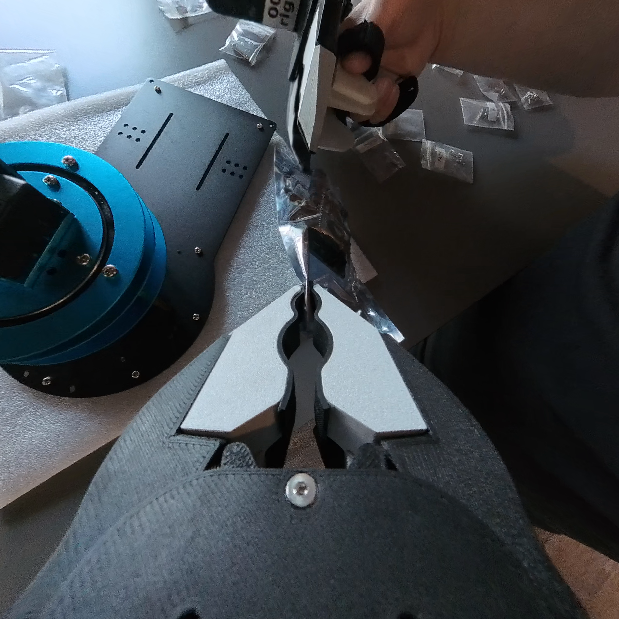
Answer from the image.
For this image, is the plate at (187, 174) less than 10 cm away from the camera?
Nope.
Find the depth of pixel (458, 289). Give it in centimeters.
The camera is 25 cm from pixel (458, 289).
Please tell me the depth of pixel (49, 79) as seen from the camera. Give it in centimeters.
Roughly 24 cm from the viewpoint.
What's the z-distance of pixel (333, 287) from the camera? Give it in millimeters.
Looks like 159 mm.
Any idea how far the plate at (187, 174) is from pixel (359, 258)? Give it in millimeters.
About 170 mm.
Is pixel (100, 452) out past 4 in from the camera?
Yep.
